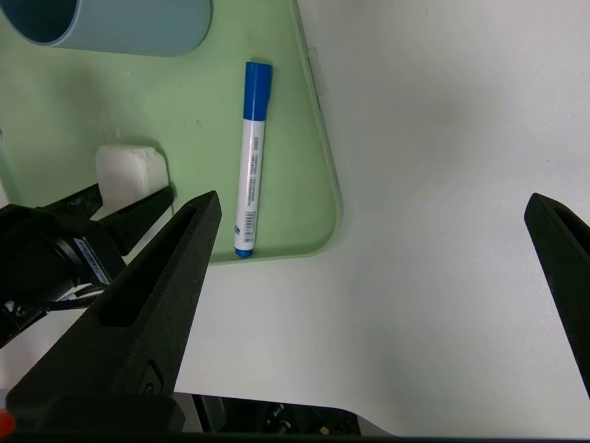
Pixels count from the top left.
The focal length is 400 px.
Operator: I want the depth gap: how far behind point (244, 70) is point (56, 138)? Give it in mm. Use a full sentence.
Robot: Depth-wise, point (56, 138) exceeds point (244, 70) by 119 mm.
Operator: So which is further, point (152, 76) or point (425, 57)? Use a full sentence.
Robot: Looking at point (152, 76) and point (425, 57), the one further back is point (152, 76).
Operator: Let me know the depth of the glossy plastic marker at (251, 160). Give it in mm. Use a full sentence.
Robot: From where the picture was taken, the glossy plastic marker at (251, 160) is about 294 mm away.
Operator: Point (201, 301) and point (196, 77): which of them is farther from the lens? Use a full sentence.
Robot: Comparing how far point (201, 301) and point (196, 77) are from the camera, the farther is point (201, 301).
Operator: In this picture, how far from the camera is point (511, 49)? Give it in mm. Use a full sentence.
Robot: Measured from the camera, point (511, 49) is 210 mm away.
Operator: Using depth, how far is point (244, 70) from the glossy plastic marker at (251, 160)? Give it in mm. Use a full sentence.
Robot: The vector from point (244, 70) to the glossy plastic marker at (251, 160) has a length of 65 mm.
